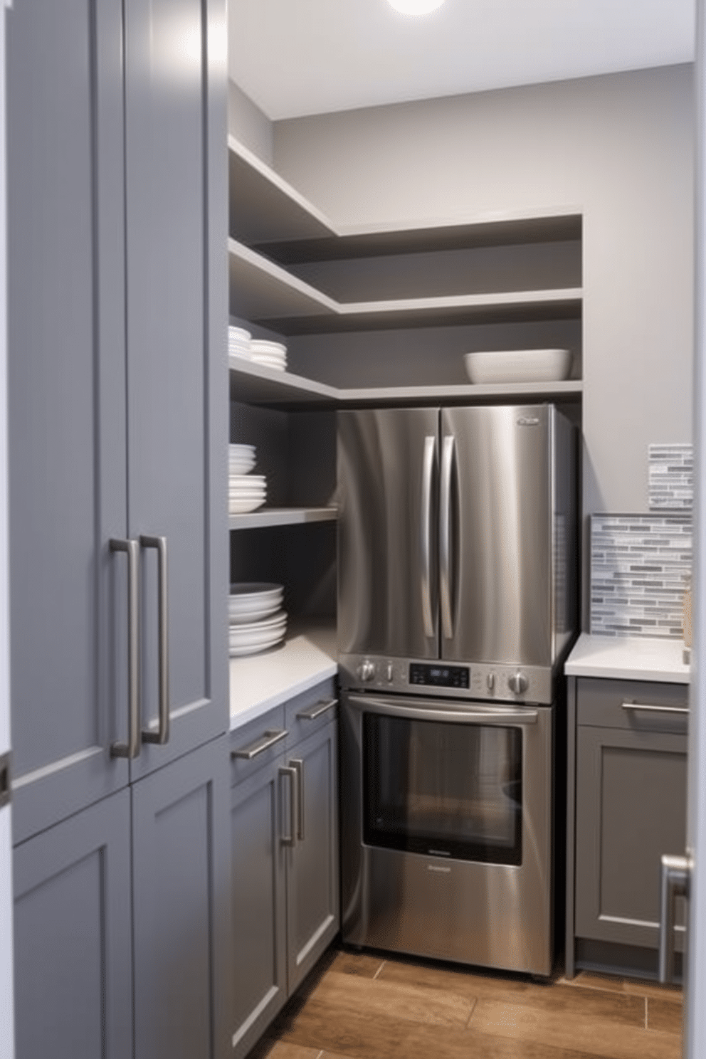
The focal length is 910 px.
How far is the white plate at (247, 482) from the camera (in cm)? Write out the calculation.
Opposite edges: (228, 481), (266, 481)
Actual size ≈ 10.0 cm
Size in the image = 266 − 228 = 38 px
Distance = focal length × actual size / size in the image = 910 × 10.0 / 38 = 239.5 cm
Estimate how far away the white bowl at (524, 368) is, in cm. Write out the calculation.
Opposite edges: (465, 368), (571, 364)
Actual size ≈ 33.7 cm
Size in the image = √((571 − 465)² + (368 − 364)²) = 106 px
Distance = focal length × actual size / size in the image = 910 × 33.7 / 106 = 289.3 cm
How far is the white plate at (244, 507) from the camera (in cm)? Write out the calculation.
Opposite edges: (228, 503), (264, 502)
Actual size ≈ 9.6 cm
Size in the image = √((264 − 228)² + (503 − 502)²) = 36 px
Distance = focal length × actual size / size in the image = 910 × 9.6 / 36 = 242.7 cm
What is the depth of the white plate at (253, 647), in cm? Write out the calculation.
Opposite edges: (229, 651), (283, 640)
Actual size ≈ 16.2 cm
Size in the image = √((283 − 229)² + (651 − 640)²) = 55 px
Distance = focal length × actual size / size in the image = 910 × 16.2 / 55 = 268.0 cm
